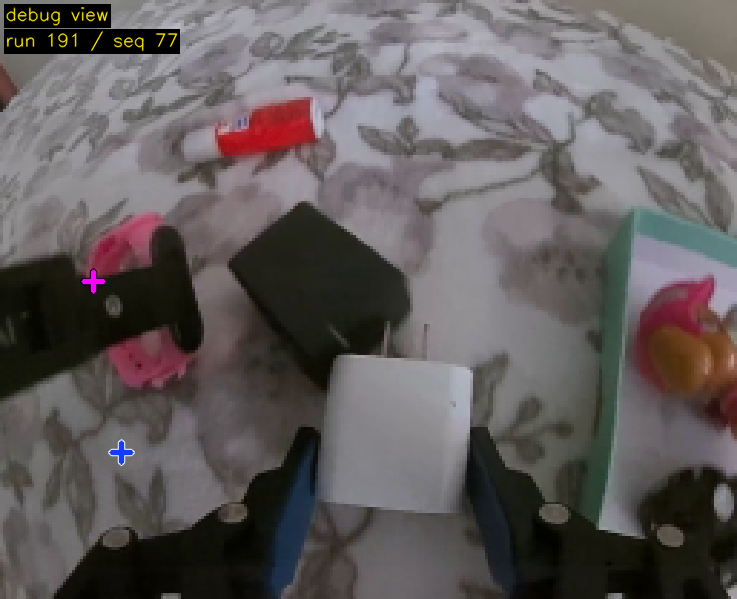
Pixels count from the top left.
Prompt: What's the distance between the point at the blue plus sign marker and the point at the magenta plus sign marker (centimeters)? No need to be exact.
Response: 9 cm.

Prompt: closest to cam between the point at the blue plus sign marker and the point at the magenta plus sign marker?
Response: The point at the magenta plus sign marker.

